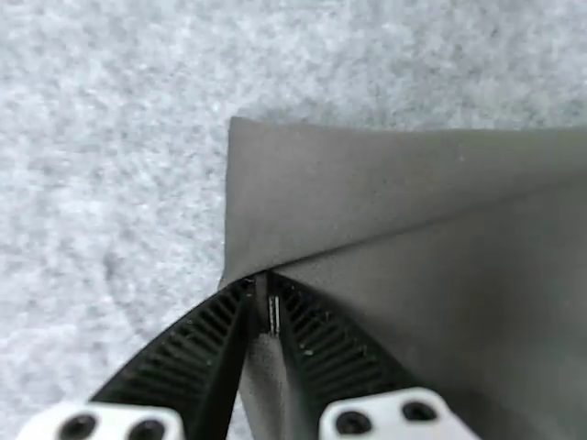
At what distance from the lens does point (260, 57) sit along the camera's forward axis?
0.12 m

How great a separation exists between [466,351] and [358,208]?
0.06 metres

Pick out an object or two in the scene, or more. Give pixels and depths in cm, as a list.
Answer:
- dark shirt [385, 221]: 12.6 cm

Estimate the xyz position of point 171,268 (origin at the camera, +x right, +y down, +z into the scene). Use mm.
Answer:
(-36, 17, 137)

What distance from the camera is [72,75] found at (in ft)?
0.41

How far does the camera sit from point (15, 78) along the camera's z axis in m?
0.12

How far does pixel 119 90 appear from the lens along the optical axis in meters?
0.12

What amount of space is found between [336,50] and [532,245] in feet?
0.27

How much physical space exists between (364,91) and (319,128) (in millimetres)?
18

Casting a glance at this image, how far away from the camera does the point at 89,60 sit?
123 mm

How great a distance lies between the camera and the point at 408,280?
0.13m

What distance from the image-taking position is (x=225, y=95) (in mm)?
127

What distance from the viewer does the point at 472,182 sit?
0.12m

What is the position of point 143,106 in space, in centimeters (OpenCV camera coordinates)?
(-4.2, -3.3, 12.6)

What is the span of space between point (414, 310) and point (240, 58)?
0.305 feet
